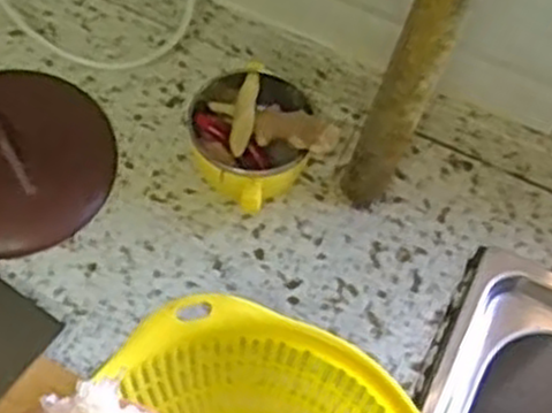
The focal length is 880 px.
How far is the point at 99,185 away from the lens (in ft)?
2.230

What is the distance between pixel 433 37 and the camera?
0.521m

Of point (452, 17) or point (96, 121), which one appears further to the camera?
point (96, 121)

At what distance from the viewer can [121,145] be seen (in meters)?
0.702

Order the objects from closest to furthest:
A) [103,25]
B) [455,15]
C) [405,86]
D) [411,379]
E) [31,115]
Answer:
1. [455,15]
2. [405,86]
3. [411,379]
4. [31,115]
5. [103,25]

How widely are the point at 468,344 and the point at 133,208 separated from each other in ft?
0.877

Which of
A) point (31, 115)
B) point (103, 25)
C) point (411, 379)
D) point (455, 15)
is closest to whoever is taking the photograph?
point (455, 15)

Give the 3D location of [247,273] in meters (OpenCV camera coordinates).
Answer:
(-0.022, 0.050, 0.658)

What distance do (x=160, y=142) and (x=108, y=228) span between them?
88 mm

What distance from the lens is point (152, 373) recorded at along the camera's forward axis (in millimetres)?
521

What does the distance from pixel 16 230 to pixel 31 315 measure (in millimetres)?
71

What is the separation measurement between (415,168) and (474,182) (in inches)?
1.89

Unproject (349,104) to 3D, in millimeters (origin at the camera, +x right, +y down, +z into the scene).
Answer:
(60, -84, 729)

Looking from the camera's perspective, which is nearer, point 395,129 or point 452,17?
point 452,17

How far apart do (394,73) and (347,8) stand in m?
0.138

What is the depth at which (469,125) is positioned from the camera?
2.309 feet

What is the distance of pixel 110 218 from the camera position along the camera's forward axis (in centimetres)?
66.8

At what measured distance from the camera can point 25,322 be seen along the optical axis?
1.996ft

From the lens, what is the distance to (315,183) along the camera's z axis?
0.702 meters

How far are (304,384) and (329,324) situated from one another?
10.8 centimetres

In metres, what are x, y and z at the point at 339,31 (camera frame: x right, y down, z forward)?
(0.050, -0.138, 0.700)

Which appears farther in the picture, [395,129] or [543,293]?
[543,293]

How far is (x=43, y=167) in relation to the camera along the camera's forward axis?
0.669m
